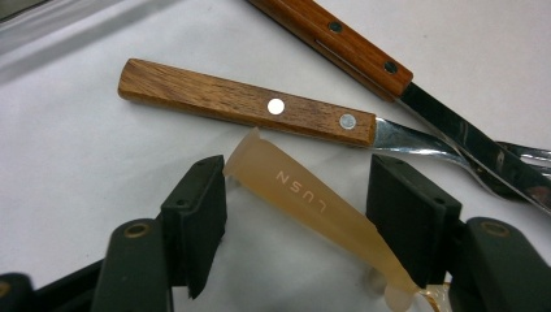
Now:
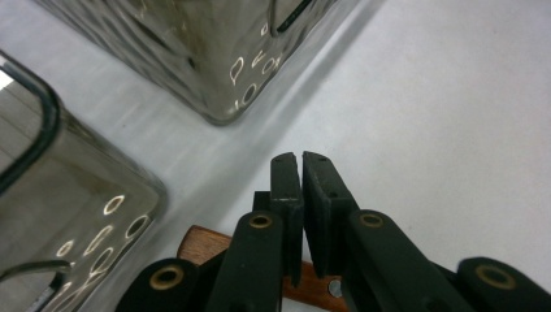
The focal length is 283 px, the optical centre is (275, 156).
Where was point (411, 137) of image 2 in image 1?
out of view
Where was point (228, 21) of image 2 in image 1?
out of view
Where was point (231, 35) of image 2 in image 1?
out of view
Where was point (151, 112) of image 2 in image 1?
out of view
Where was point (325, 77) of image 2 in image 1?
out of view
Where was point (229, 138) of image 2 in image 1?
out of view
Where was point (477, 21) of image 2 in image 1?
out of view
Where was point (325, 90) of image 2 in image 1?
out of view
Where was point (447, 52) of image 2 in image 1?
out of view
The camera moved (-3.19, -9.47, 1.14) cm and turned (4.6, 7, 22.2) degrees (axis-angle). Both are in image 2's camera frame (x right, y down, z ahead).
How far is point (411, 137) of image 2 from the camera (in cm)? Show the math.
Same point in image 1: out of view, so can't triangulate
Depth by eye ≈ 14.0 cm
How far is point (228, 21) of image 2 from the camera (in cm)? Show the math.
Same point in image 1: out of view, so can't triangulate
Depth by eye ≈ 7.8 cm
